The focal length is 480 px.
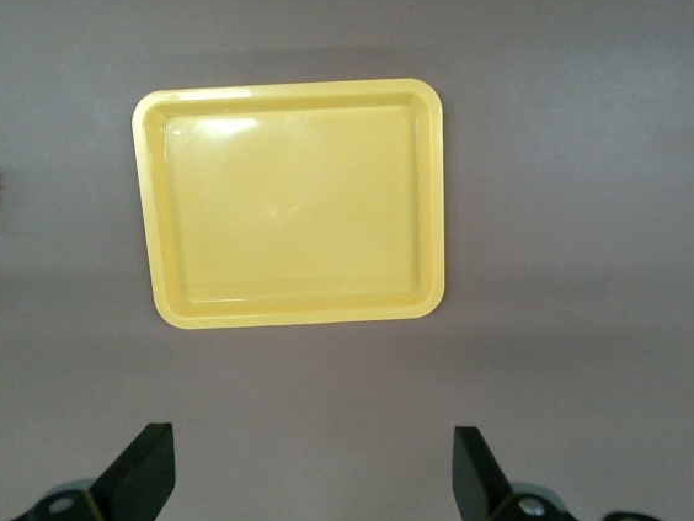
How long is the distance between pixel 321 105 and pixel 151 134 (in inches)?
7.48

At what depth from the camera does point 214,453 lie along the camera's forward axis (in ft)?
2.000

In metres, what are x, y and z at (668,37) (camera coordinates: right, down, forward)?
(0.357, -0.248, 0.523)

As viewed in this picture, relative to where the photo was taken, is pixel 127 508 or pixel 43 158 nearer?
pixel 127 508

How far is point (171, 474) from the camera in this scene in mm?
148

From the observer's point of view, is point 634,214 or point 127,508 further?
point 634,214

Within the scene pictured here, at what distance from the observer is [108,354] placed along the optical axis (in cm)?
58.6

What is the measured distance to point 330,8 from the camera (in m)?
0.517

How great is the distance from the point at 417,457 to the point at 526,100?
45.5 cm

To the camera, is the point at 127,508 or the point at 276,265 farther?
the point at 276,265

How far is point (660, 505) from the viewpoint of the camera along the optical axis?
0.625 m

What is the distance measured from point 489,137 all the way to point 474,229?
0.349 feet

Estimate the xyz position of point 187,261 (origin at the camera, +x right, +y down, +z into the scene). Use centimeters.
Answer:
(-18.9, 0.2, 56.6)

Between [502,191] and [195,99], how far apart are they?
0.357 metres

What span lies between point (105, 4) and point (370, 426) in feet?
1.895

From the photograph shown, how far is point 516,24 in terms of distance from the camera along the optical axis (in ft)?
1.707

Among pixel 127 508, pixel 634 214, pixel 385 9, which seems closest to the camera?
pixel 127 508

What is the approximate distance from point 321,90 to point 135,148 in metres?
0.210

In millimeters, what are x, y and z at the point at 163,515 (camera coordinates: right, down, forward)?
(-244, 338, 625)

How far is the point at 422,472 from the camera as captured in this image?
615 mm

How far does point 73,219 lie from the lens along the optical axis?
557mm

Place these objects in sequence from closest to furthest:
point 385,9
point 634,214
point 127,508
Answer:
point 127,508 < point 385,9 < point 634,214

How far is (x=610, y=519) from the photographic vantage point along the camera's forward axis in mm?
100
